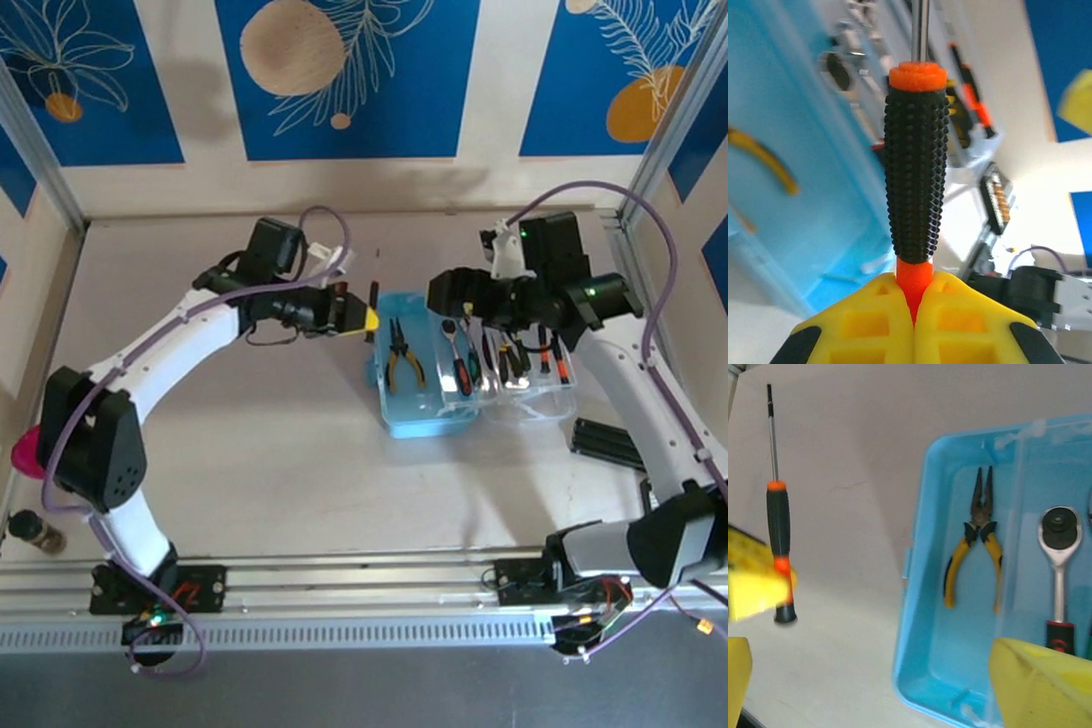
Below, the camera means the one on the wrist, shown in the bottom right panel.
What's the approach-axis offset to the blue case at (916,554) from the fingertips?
0.199 m
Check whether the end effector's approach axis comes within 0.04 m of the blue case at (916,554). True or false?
false
